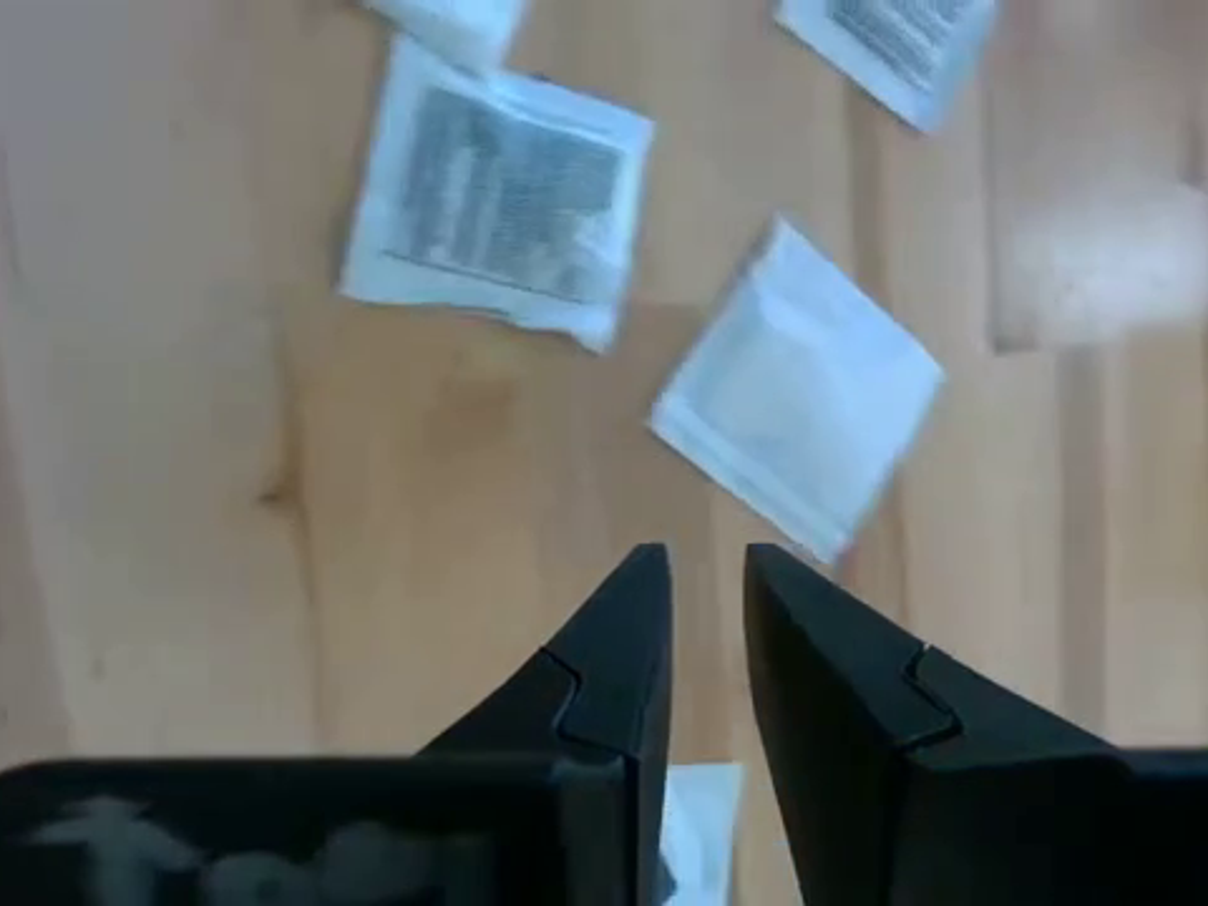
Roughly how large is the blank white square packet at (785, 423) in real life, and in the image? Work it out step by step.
Real span ≈ 5.9 cm
Edge pixels: (738, 495), (868, 300)
Span in the image = √((868 − 738)² + (495 − 300)²) = 234 px
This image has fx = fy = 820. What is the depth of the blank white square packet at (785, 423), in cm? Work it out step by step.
Distance = focal length × real span ÷ span in the image = 820 × 5.9 ÷ 234 = 20.7 cm
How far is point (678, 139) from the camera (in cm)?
18.2
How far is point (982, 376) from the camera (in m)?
0.22
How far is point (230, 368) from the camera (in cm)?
15.2
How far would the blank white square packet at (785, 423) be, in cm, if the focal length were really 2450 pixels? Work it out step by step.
Distance = focal length × real span ÷ span in the image = 2450 × 5.9 ÷ 234 = 61.8 cm
